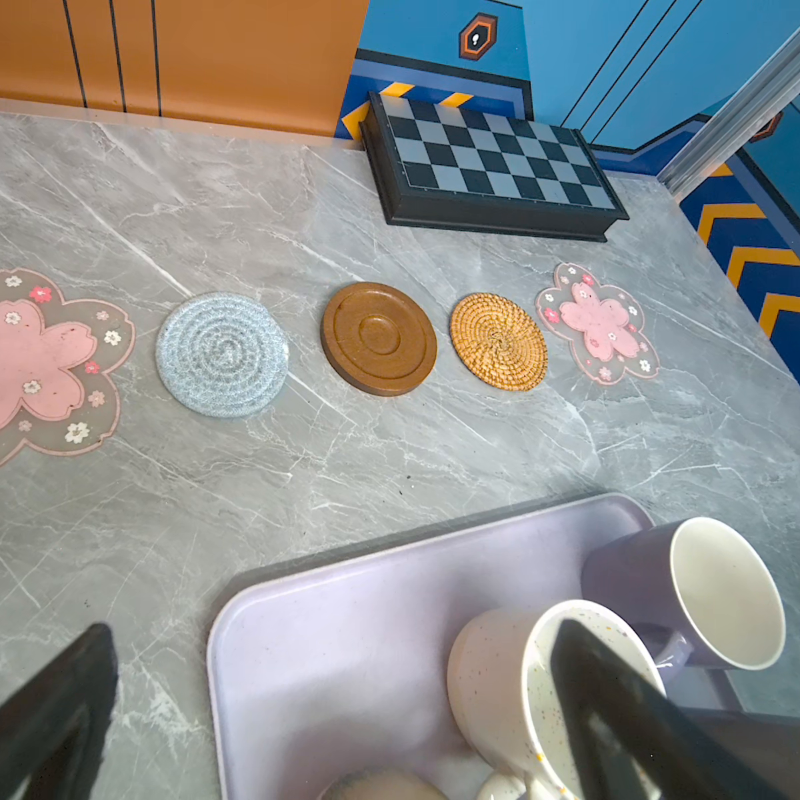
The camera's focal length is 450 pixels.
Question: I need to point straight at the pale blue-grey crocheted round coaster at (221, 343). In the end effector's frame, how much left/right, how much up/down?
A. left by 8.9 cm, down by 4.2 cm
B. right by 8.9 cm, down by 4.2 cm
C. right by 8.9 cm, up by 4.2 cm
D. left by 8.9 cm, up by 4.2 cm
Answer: A

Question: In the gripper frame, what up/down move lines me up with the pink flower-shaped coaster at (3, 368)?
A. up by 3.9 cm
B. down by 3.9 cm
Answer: B

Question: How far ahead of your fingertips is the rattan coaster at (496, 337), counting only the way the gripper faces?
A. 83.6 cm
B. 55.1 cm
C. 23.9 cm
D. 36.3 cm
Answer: D

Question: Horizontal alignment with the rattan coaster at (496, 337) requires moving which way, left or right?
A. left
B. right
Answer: B

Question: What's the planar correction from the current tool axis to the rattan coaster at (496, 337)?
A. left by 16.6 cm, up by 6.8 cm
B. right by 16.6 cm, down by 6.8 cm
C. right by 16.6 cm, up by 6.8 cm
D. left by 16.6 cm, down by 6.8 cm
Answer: B

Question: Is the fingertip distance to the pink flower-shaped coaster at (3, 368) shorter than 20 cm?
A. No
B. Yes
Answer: A

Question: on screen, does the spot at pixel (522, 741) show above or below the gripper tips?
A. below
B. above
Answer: A

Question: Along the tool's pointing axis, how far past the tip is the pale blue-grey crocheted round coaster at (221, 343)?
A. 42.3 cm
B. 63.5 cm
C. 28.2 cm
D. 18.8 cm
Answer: C

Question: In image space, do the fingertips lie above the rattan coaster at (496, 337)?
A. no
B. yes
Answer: A

